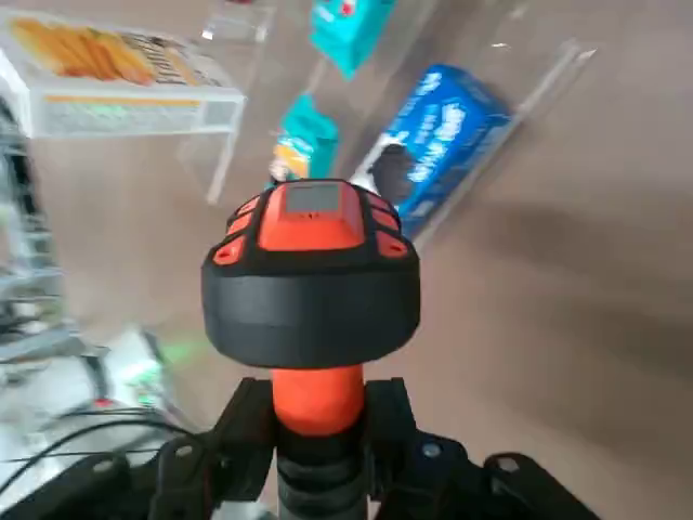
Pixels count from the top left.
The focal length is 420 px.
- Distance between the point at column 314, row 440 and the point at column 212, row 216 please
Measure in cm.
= 65.9
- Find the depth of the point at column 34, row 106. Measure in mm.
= 250
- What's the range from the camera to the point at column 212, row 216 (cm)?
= 72.1
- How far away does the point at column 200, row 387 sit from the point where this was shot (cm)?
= 93.6
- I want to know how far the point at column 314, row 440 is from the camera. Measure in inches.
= 4.6
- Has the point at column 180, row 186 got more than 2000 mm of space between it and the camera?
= No
